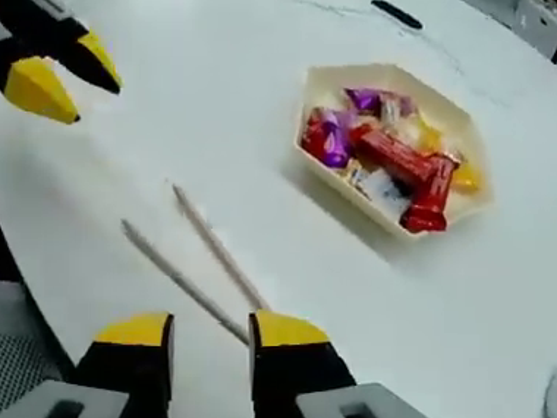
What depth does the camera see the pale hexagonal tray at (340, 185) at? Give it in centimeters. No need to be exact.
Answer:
23
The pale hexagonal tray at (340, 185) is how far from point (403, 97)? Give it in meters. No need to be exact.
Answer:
0.16
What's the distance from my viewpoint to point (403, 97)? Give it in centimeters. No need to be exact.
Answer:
31
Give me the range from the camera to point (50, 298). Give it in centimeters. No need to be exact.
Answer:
18
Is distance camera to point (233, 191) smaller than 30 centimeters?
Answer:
Yep
